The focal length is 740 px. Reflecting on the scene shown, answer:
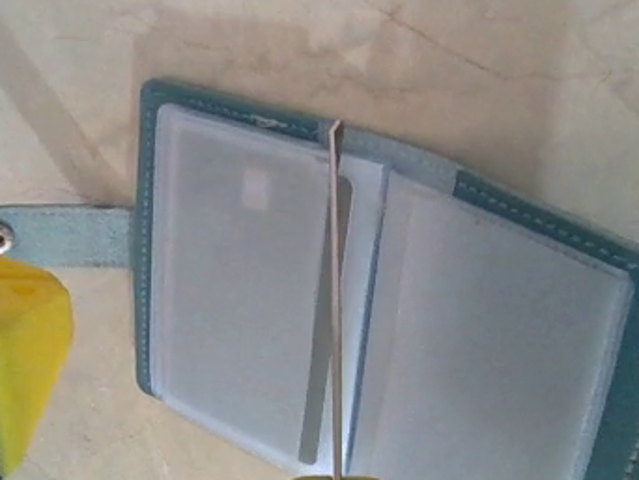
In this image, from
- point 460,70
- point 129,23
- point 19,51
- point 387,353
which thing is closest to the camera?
point 460,70

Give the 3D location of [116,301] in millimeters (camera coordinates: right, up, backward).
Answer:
(-68, -21, -245)

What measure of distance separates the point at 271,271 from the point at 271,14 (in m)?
0.065

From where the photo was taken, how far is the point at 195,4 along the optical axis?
194 mm

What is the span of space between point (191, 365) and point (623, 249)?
12.9 centimetres

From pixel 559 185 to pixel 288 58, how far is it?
7.3 cm

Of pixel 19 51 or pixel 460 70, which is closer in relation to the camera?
pixel 460 70

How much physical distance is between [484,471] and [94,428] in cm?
15.8

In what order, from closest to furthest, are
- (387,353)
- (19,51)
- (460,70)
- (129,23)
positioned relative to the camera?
(460,70) → (387,353) → (129,23) → (19,51)

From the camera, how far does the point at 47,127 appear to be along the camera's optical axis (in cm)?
24.0

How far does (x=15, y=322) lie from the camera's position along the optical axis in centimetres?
14.2

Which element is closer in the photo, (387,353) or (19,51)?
(387,353)

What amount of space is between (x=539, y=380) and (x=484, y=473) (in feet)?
0.101

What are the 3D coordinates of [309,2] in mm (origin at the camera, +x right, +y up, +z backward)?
(-2, 57, -176)

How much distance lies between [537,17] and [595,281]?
55 mm

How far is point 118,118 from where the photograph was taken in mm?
221

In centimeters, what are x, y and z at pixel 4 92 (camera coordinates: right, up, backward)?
(-10.6, 5.0, -24.7)

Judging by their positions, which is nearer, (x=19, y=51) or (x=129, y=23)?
(x=129, y=23)

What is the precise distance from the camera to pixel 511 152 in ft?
0.523

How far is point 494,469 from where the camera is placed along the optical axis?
173 millimetres

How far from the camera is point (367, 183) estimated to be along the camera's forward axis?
0.171 m

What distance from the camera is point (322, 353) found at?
0.188 m

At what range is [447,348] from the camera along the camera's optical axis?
0.173 meters
